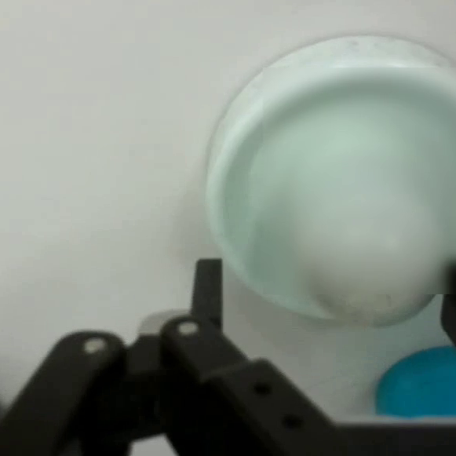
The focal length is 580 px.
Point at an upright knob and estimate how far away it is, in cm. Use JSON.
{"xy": [374, 257], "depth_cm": 15.9}
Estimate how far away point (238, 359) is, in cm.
11.0
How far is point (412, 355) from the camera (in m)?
0.258
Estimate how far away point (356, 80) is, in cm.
18.4
